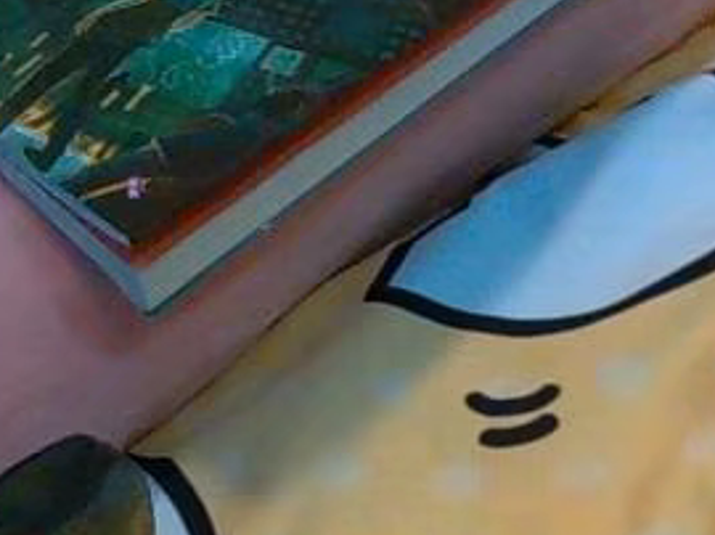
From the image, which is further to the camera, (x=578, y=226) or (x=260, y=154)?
(x=578, y=226)

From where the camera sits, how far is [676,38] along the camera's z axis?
362 millimetres

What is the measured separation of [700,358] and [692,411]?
1.6cm

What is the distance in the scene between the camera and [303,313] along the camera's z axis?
11.33 inches

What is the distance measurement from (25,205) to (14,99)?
0.083 ft

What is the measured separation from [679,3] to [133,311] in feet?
0.685

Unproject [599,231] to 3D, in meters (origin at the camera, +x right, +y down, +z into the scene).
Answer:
(0.064, -0.009, 0.283)

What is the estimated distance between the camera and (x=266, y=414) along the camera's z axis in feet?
0.881

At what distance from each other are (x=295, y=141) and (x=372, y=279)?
58mm

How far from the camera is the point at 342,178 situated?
0.940ft

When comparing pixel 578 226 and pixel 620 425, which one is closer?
pixel 620 425

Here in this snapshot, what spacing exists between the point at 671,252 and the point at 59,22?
0.156 meters

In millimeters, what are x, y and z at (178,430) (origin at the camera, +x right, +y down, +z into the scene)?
(-45, 41, 271)

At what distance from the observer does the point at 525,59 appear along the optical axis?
317 millimetres

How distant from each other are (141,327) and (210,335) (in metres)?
0.021

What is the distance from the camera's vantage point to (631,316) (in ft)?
0.840

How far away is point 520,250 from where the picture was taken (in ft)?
0.937

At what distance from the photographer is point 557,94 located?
1.091 ft

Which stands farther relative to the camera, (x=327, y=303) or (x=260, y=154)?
(x=327, y=303)

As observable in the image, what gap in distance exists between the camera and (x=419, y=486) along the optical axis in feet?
0.795

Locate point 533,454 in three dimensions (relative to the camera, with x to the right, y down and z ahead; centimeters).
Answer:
(3.9, 4.2, 23.7)
